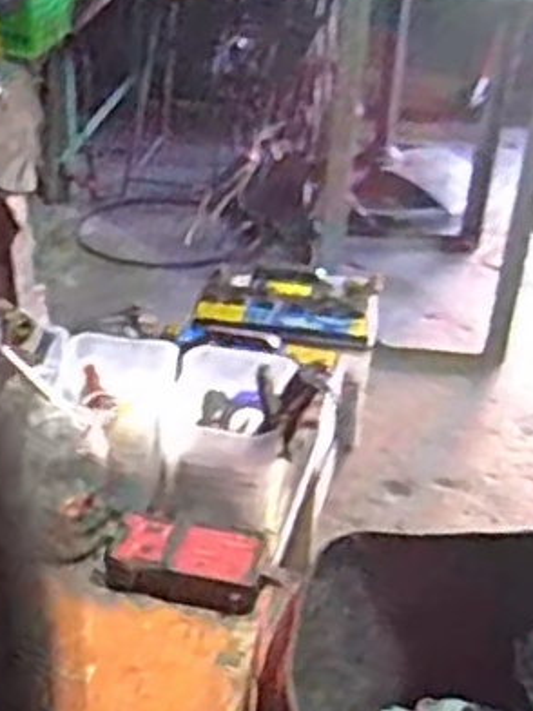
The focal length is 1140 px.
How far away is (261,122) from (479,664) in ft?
3.786

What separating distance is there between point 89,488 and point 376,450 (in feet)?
3.287

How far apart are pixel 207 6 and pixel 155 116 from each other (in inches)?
10.37

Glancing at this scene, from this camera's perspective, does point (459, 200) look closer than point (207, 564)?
No

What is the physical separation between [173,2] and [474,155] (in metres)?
0.679

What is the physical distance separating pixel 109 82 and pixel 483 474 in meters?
1.224

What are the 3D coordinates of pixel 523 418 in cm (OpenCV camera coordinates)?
(38.8, 9.3, 181.4)

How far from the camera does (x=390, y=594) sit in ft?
3.458

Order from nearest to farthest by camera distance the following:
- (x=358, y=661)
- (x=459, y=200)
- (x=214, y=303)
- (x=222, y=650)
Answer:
(x=222, y=650) < (x=358, y=661) < (x=214, y=303) < (x=459, y=200)

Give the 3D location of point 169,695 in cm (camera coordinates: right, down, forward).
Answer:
(-6.3, 21.6, 73.7)

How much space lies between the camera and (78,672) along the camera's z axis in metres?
0.744

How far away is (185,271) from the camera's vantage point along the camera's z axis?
212.5 cm

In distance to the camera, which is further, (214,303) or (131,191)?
(131,191)

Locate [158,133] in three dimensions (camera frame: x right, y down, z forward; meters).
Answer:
(-0.236, -0.486, 2.461)

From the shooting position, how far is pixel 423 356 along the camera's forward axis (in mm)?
2043

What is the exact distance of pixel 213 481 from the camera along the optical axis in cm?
83.7

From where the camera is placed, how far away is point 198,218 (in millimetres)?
2082

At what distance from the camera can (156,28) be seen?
92.33 inches

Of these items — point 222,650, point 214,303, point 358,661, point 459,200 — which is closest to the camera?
point 222,650

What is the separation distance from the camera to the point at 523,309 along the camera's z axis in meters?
2.067

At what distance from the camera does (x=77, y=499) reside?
2.631 feet

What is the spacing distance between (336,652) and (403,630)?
67 millimetres

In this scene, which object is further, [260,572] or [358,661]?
[358,661]
